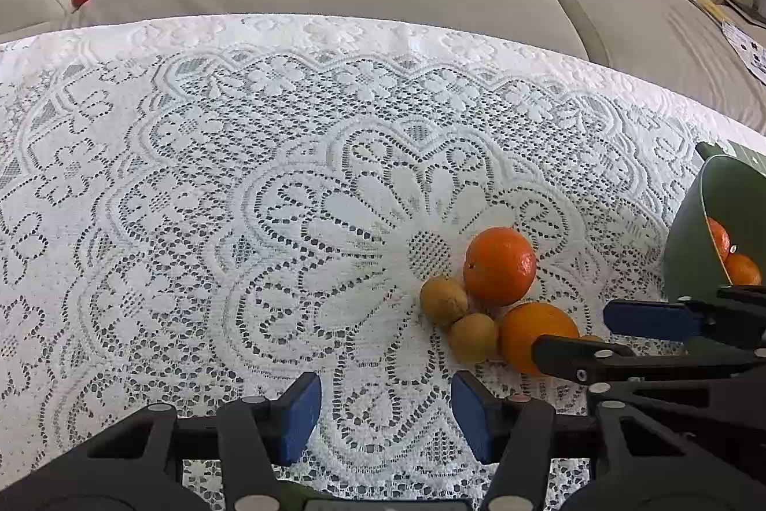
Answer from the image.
[request] I'm wondering whether the orange near (500, 266) is less wide than 0.65 in.
[reply] no
[request] Depth to the green bowl near (735, 203), please. I need it in inches. Roughly is fine. Just the number.
[reply] 11
